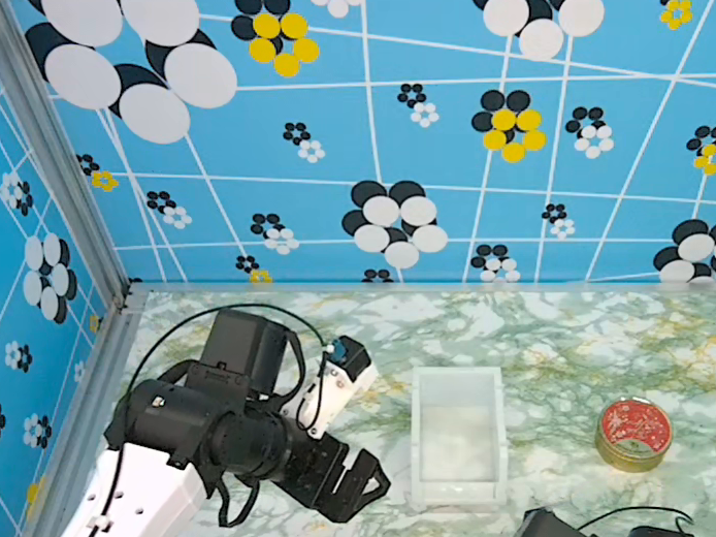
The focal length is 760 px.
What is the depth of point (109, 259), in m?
1.200
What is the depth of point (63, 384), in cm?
112.6
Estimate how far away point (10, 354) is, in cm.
99.2
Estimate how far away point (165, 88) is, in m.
1.000
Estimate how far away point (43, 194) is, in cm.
106.5
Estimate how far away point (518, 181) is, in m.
1.121
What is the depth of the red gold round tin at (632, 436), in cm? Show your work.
Edge pixels: (604, 463), (660, 408)
Physical size: about 10.9 cm
Size in the image = sqrt((660 - 604)^2 + (463 - 408)^2) = 78 px
Distance from the camera = focal length * physical size / size in the image = 760 * 10.9 / 78 = 106.2 cm
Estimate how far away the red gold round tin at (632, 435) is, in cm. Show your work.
Edge pixels: (604, 407), (660, 463)
Physical size: about 9.9 cm
Size in the image = sqrt((660 - 604)^2 + (463 - 407)^2) = 79 px
Distance from the camera = focal length * physical size / size in the image = 760 * 9.9 / 79 = 95.2 cm
